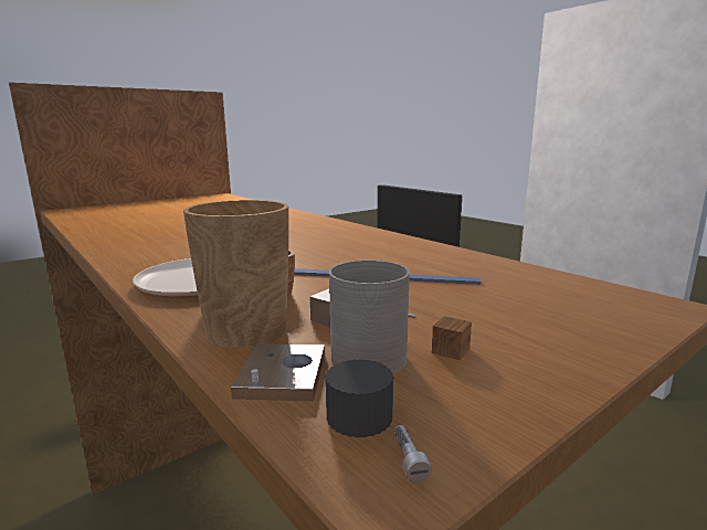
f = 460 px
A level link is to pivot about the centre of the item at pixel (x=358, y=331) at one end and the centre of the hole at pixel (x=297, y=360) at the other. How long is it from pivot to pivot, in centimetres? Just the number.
6.3
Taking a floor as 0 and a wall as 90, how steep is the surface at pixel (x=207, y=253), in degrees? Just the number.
87
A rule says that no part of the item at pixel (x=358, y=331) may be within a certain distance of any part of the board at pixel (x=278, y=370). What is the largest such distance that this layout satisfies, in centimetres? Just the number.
0.6
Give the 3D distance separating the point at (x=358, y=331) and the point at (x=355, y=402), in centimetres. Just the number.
7.6
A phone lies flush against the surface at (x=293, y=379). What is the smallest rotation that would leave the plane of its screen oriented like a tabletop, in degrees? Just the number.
0
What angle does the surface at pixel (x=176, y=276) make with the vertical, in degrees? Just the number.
90
